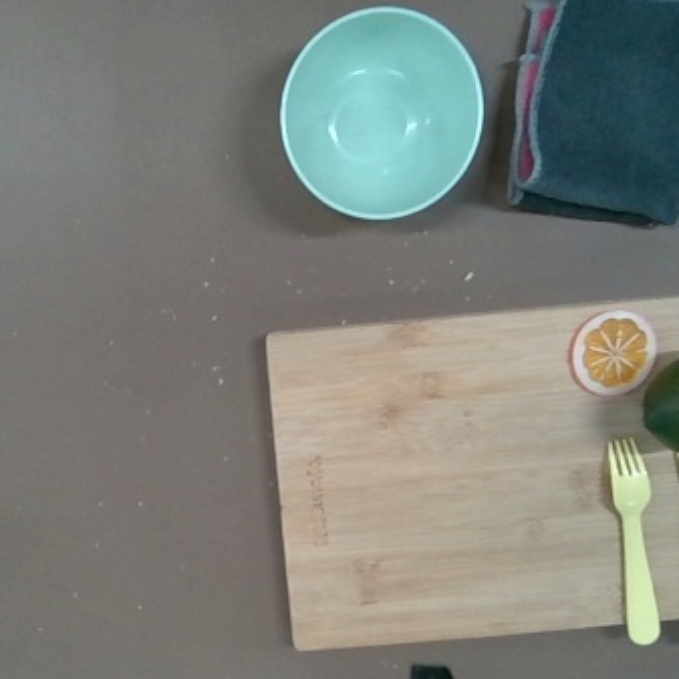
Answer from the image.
Dragging the cutting board at (456, 488) to the left in the image: away from the centre or toward the centre?
(A) toward the centre
(B) away from the centre
(A) toward the centre
Cropping away the half of the image without the part of the cutting board at (456, 488), which half would be kept, left or right?
(A) left
(B) right
(B) right
